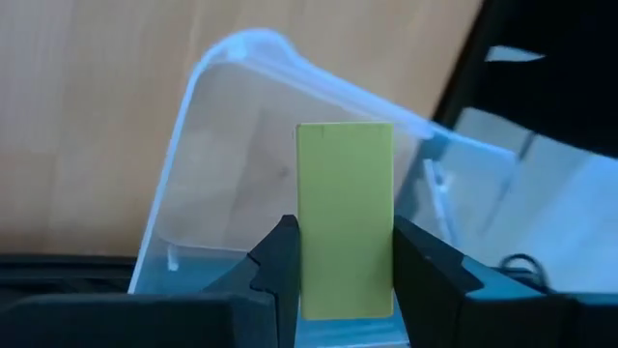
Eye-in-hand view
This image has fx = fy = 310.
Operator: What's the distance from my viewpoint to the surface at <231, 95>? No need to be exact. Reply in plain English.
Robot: Close to 186mm.
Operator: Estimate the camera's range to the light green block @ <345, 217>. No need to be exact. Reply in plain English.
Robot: 90mm or so.
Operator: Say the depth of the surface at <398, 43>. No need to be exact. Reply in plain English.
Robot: Roughly 227mm from the viewpoint.
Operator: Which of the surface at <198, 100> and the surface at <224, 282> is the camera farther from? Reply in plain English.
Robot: The surface at <198, 100> is farther.
